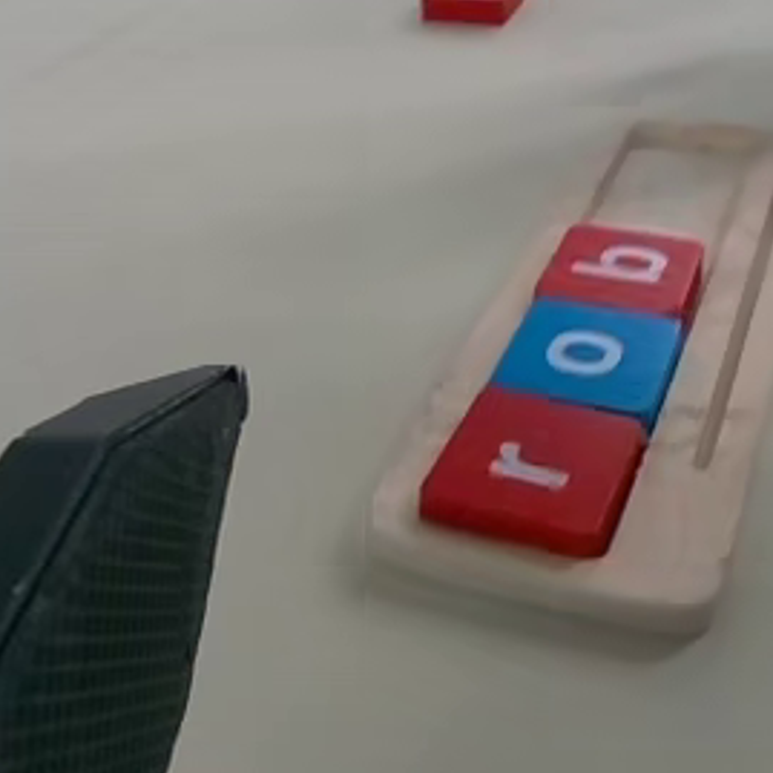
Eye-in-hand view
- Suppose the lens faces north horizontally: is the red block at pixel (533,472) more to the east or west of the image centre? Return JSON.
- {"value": "east"}
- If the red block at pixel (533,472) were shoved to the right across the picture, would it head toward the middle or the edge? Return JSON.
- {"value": "the edge"}
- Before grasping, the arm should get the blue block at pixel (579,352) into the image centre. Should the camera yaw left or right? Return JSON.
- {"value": "right"}
